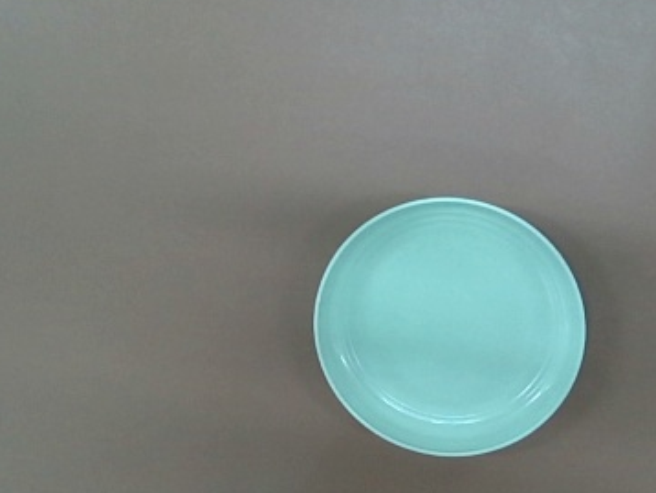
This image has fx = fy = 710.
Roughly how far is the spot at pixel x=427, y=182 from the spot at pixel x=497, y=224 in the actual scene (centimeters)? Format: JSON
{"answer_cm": 6.0}
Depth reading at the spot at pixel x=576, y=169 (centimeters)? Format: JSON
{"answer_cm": 49.2}
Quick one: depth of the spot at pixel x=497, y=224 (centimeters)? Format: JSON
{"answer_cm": 49.8}
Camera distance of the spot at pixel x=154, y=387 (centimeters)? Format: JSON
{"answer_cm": 60.2}
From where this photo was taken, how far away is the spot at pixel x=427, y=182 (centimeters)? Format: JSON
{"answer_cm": 51.8}
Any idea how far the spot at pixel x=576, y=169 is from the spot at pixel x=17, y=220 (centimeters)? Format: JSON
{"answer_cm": 44.1}
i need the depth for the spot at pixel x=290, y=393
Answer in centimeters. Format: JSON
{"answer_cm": 57.5}
